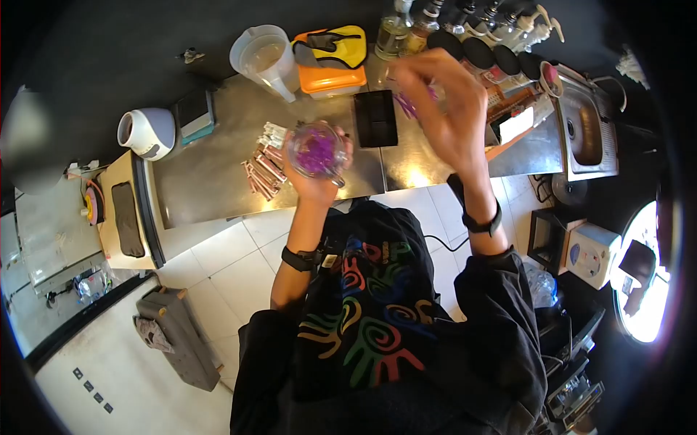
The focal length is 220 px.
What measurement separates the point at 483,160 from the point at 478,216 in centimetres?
9.1

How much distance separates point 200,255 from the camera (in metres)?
1.53

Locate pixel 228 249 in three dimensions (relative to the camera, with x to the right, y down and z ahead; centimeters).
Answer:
(-79.4, 23.2, 150.8)

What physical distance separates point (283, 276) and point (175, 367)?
2.29m

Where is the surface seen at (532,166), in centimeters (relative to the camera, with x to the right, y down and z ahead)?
(71.7, -18.9, 55.8)

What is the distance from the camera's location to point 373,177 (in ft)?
1.99

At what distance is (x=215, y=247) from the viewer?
4.879 feet

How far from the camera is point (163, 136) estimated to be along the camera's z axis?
564 mm

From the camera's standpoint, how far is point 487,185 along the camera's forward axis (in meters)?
0.21

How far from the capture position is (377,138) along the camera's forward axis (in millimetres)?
572

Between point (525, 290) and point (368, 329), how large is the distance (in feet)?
0.86

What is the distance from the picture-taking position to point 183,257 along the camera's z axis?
1557 millimetres

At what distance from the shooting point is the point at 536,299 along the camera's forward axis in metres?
1.07

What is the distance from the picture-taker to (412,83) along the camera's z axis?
0.481 ft

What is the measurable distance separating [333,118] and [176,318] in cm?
188.2

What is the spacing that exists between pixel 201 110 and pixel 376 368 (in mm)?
758

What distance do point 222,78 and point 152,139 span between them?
0.30 metres

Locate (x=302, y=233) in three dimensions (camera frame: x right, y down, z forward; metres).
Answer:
(-0.052, 0.024, 0.342)
